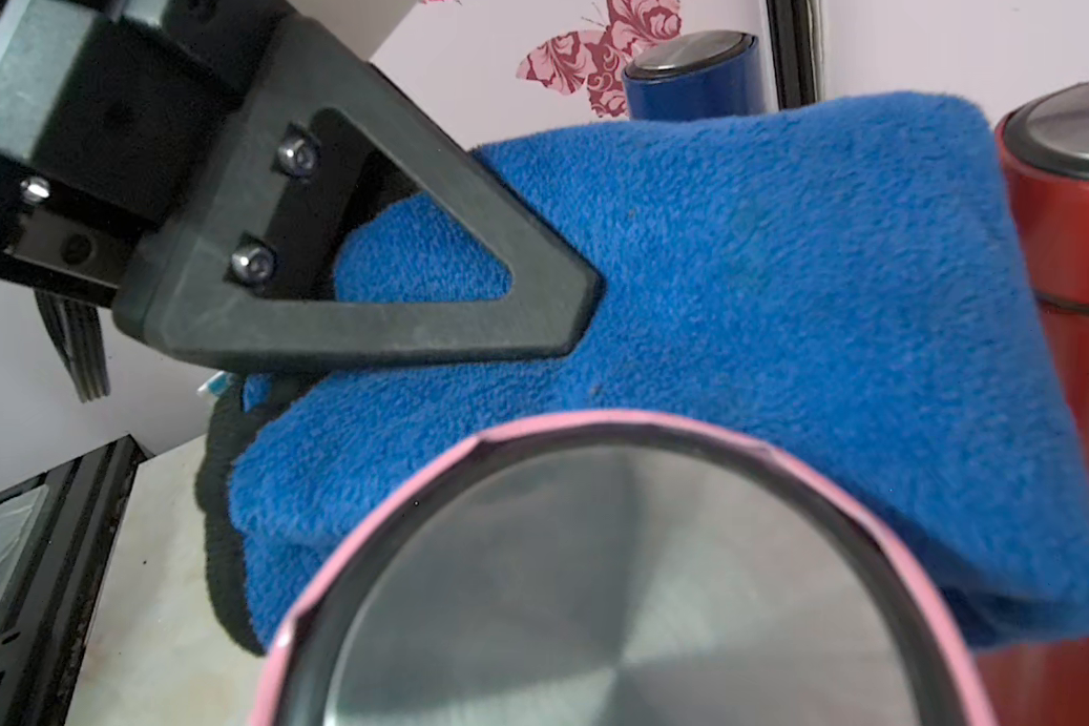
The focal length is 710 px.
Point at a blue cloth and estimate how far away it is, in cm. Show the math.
Pixel: (817, 310)
Endpoints: (256, 438), (1049, 359)
Size in the image = √((1049 − 256)² + (438 − 359)²) = 797 px
Actual size ≈ 13.7 cm
Distance from the camera = focal length × actual size ÷ size in the image = 710 × 13.7 ÷ 797 = 12.2 cm
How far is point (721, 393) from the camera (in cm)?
11.3
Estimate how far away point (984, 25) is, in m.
0.549
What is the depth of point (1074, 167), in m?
0.158
